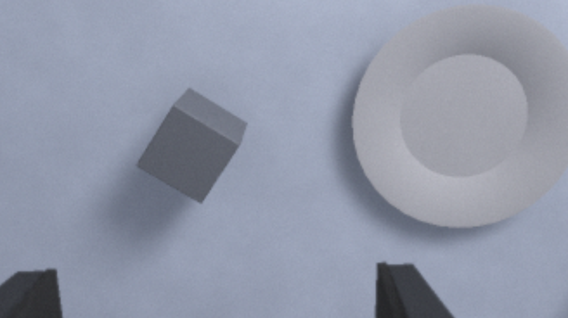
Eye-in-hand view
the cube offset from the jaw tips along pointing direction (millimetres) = 212
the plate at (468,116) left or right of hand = right
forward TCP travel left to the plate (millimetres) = 255
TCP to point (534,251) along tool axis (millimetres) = 256
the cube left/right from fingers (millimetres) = left: 45
